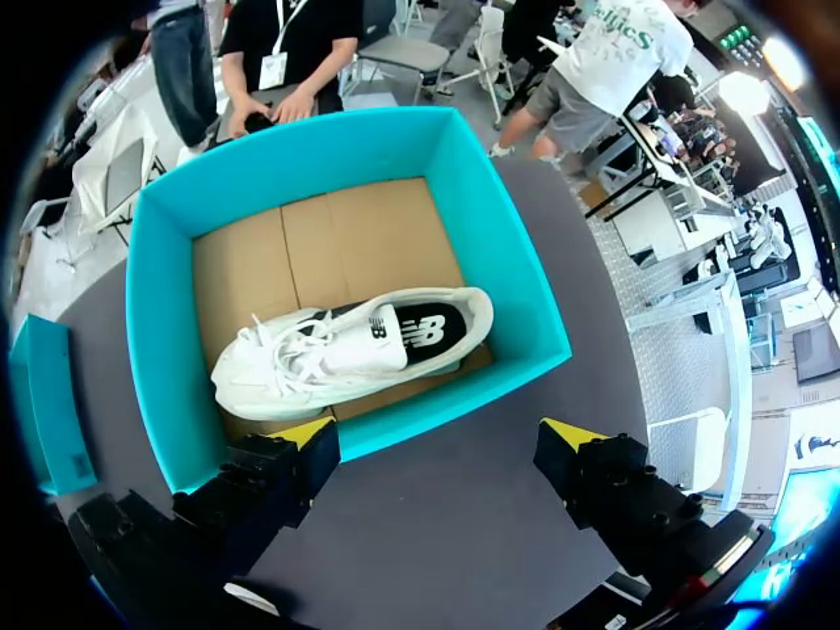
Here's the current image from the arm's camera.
Grasp planning: width of the shoe located at x=310, y=360?
(A) 0.14 m
(B) 0.08 m
Answer: B
Can you measure the white logo located at x=424, y=334 to the shoe located at x=310, y=360?
(A) 0.12 m
(B) 0.06 m
(C) 0.03 m
(D) 0.01 m
Answer: A
Is it the white logo located at x=424, y=334 or the tongue that's farther from the camera?
(A) the white logo
(B) the tongue
Answer: A
Could you estimate how far the shoe located at x=310, y=360 is from the camera?
(A) 0.21 m
(B) 0.11 m
Answer: A
